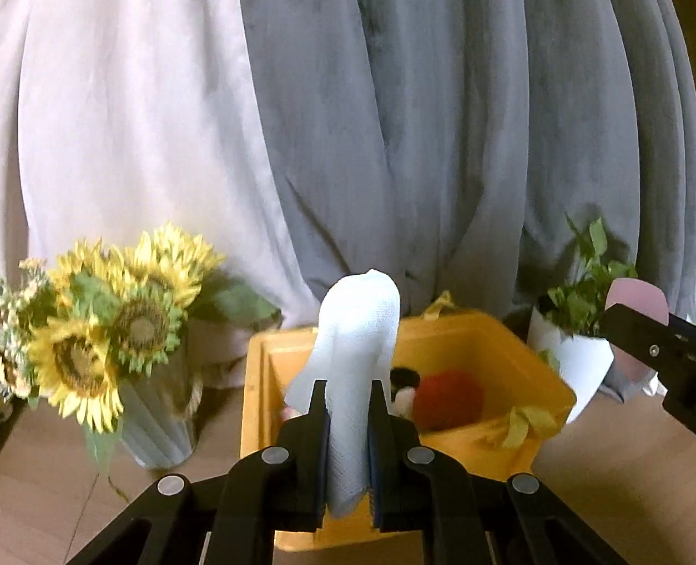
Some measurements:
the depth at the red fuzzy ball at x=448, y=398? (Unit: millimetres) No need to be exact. roughly 313 mm
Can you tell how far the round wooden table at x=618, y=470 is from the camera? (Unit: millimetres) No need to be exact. roughly 288 mm
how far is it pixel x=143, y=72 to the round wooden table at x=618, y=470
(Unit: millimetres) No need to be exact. roughly 772 mm
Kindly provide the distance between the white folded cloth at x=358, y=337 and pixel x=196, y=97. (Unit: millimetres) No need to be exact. roughly 334 mm
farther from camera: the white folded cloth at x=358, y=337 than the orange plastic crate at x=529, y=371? no
